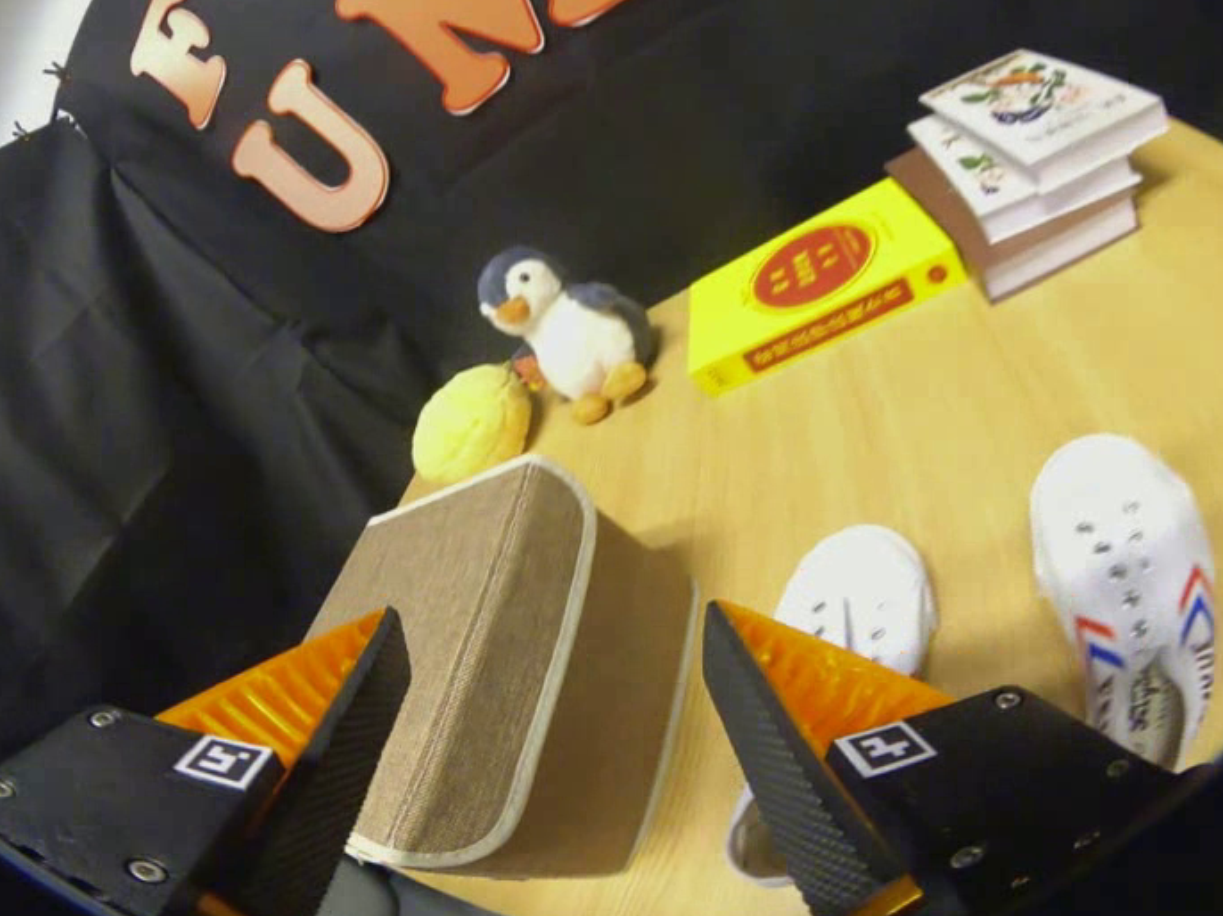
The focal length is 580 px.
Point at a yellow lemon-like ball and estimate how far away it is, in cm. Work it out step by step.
Location: (471, 423)
Edges: (412, 448), (527, 396)
Span in pixels = sqrt((527 - 412)^2 + (448 - 396)^2) = 126 px
Actual span: about 16.0 cm
Distance from the camera = focal length * actual span / span in pixels = 580 * 16.0 / 126 = 73.7 cm
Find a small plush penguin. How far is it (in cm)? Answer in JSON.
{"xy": [566, 328], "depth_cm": 63.2}
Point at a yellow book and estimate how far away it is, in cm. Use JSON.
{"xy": [815, 284], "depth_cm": 50.1}
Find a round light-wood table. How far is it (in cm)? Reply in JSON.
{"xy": [993, 426], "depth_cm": 30.4}
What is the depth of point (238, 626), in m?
0.95
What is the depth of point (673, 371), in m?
0.64
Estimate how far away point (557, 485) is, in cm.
32.4
